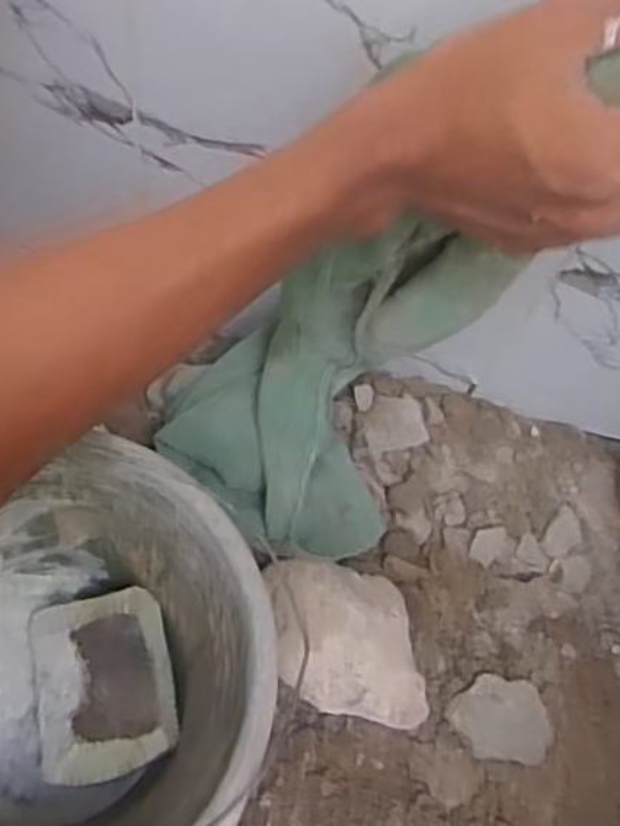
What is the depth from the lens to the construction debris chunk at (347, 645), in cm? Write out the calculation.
Opposite edges: (346, 567), (346, 716)
Real size across the line of sight: about 9.9 cm
Apparent size = 716 - 567 = 149 px
Focal length: about 860 px
Depth = focal length * real size / apparent size = 860 * 9.9 / 149 = 57.1 cm
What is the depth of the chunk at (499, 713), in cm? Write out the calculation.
Opposite edges: (446, 719), (550, 719)
Real size across the line of sight: about 7.1 cm
Apparent size = 550 - 446 = 104 px
Depth = focal length * real size / apparent size = 860 * 7.1 / 104 = 58.7 cm
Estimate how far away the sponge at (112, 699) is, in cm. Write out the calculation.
Opposite edges: (106, 593), (106, 783)
Real size across the line of sight: about 11.9 cm
Apparent size = 783 - 593 = 190 px
Depth = focal length * real size / apparent size = 860 * 11.9 / 190 = 53.9 cm
